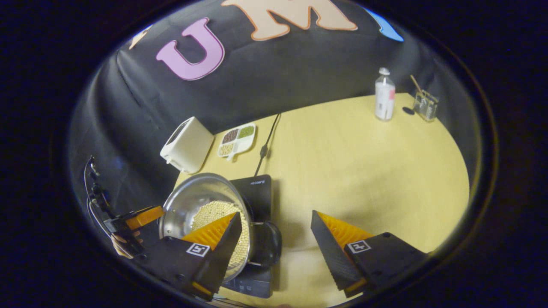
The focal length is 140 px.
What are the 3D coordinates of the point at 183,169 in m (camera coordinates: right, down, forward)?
(-0.345, 0.052, 0.434)

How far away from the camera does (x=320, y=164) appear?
10.14 inches

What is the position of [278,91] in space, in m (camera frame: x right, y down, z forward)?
(0.014, -0.256, 0.420)

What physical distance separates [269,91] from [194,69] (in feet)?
0.978

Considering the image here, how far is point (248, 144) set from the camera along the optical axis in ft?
1.282

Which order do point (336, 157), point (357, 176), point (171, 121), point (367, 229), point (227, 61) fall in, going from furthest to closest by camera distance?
point (171, 121) > point (227, 61) > point (336, 157) > point (357, 176) > point (367, 229)

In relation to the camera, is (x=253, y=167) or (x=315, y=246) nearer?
(x=315, y=246)

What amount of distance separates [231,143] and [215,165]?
99 mm

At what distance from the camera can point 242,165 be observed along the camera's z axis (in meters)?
0.351

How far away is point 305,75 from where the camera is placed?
14.13 inches

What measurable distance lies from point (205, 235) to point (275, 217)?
161 mm

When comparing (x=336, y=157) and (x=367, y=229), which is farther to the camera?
(x=336, y=157)

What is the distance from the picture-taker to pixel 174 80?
346 millimetres

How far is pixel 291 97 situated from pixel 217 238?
0.484m

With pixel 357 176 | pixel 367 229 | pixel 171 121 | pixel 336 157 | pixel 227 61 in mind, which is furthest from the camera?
pixel 171 121

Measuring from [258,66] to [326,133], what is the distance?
31.2cm

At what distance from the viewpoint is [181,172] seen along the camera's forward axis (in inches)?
18.51

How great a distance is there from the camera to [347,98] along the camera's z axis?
406 mm

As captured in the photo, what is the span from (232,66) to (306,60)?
0.766 ft

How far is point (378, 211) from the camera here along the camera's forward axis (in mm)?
153

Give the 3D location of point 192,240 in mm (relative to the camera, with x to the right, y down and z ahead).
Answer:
(-62, 71, 72)

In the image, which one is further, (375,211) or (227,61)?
(227,61)

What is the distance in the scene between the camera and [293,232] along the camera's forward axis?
0.194 m
